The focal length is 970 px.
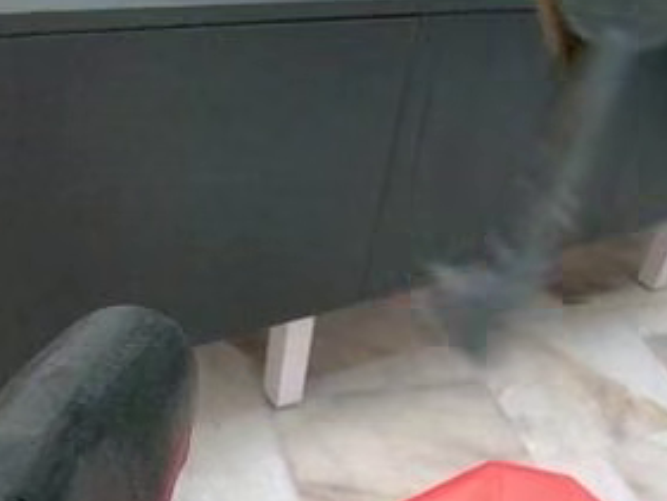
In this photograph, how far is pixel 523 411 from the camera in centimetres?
132.2

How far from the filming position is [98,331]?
9.6 centimetres

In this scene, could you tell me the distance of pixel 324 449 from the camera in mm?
1206

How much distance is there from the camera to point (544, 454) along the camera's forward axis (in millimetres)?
1258

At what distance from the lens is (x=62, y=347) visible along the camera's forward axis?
0.091m

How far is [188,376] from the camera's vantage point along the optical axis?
0.105 metres

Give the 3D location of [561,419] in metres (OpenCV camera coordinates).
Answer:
(0.321, 0.237, 1.324)

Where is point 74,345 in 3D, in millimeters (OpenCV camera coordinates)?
(-24, 9, 91)

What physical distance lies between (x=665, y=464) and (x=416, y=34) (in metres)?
0.718

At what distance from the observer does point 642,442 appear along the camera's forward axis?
4.280 feet

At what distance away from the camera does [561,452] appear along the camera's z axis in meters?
1.263
